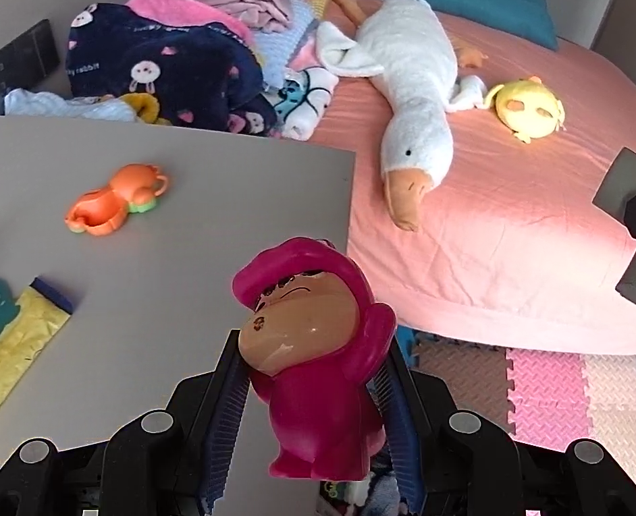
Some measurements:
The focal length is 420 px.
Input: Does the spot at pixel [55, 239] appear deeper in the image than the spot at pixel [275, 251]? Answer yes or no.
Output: yes
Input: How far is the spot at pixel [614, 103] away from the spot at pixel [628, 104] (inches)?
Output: 5.1
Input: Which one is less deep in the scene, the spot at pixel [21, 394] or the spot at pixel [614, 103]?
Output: spot at pixel [21, 394]
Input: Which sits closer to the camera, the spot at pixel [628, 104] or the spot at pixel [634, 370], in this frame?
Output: spot at pixel [634, 370]
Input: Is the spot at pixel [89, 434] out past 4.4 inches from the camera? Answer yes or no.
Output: yes
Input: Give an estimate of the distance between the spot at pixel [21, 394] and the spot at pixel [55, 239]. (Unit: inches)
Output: 4.8
